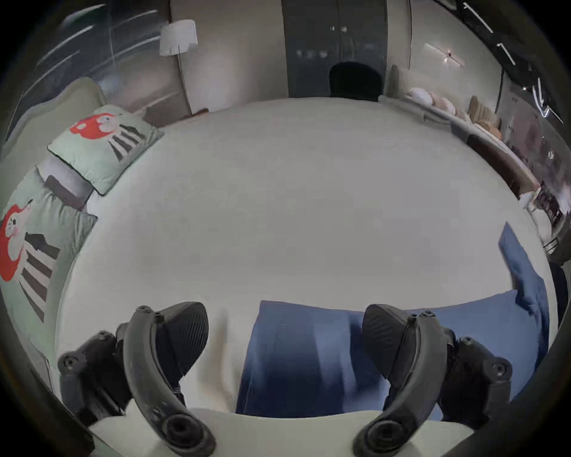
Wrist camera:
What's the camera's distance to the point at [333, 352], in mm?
104 mm
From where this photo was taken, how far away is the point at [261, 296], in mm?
146 mm
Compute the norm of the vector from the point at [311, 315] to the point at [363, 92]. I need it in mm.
1706 mm
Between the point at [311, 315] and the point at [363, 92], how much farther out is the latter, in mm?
946 mm
